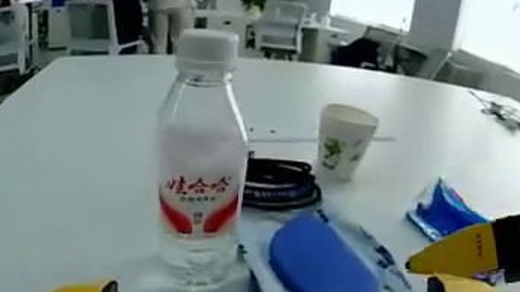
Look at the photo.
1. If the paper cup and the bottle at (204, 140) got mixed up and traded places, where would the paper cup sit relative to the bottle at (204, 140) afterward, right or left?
left
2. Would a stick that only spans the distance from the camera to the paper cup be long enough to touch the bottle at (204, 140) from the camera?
yes
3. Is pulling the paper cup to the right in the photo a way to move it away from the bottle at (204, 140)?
yes
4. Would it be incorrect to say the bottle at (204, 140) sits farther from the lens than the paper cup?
yes
